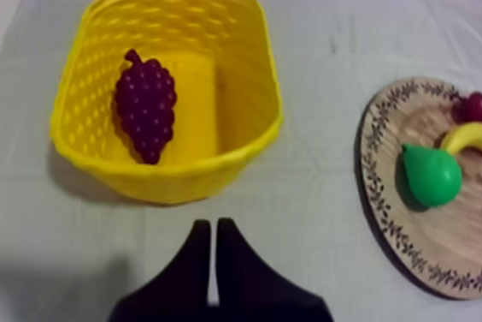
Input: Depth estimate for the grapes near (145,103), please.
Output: 33.6 cm
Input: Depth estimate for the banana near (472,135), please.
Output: 33.9 cm
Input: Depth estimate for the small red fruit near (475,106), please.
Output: 35.0 cm
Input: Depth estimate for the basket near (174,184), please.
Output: 25.8 cm
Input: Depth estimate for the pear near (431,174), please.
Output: 29.8 cm
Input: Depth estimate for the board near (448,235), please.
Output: 31.9 cm
